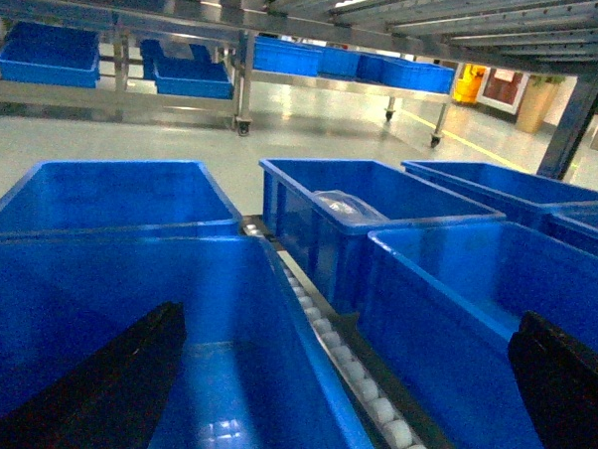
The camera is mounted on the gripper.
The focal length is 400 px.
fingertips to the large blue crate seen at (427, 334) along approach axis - 27.2 centimetres
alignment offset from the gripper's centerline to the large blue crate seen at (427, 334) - right 12.4 centimetres, down 29.9 centimetres
